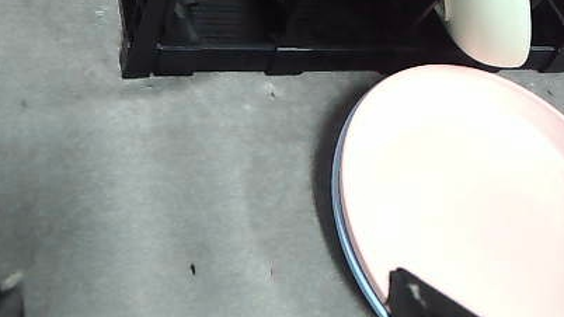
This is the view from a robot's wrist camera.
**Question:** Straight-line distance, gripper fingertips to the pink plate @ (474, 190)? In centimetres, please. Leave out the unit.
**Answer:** 31.7

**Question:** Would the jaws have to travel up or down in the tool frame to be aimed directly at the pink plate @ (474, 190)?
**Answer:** down

